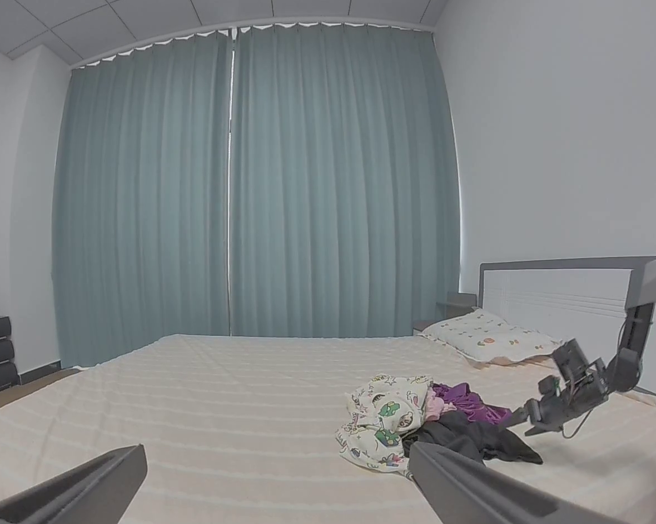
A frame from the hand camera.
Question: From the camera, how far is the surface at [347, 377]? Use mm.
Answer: Roughly 983 millimetres.

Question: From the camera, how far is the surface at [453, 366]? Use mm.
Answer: Roughly 1107 millimetres.

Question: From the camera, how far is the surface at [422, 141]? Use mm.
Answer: Roughly 2150 millimetres.

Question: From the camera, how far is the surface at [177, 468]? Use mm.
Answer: Roughly 396 millimetres.

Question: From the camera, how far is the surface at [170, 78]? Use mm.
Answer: Roughly 1990 millimetres.

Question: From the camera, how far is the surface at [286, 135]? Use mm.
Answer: Roughly 2047 millimetres.

